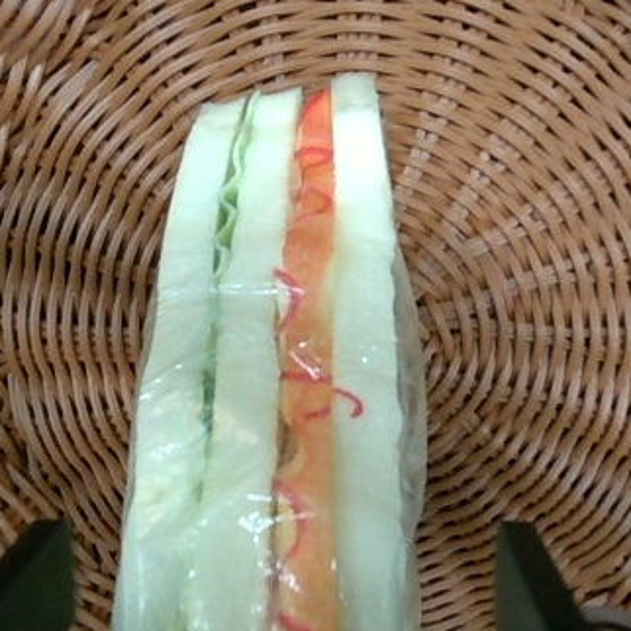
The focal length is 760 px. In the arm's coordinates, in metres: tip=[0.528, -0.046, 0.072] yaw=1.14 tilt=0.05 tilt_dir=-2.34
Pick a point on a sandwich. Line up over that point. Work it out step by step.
Sandwich: at (273, 461)
Going straight down, the gripper lands at: (289, 537)
Error right in the picture: about 0.000 m
Error up in the picture: about 0.028 m
Picture right, in the arm's axes = (cos(yaw), sin(yaw)) = (cos(1.14), sin(1.14)) = (0.418, 0.909)
Picture up, in the arm's axes = (-sin(yaw), cos(yaw)) = (-0.909, 0.418)
Move = error right * picture right + error up * picture up = 0.000 * (0.418, 0.909) + 0.028 * (-0.909, 0.418) = (-0.025, 0.012) m
Goal = tip + move = (0.528, -0.046) + (-0.025, 0.012) = (0.503, -0.034) m
Distance to move = sqrt((-0.025)^2 + 0.012^2) = 0.028 m
Lined up before the move (within 0.02 m)? 0.028 >= 0.02, so no
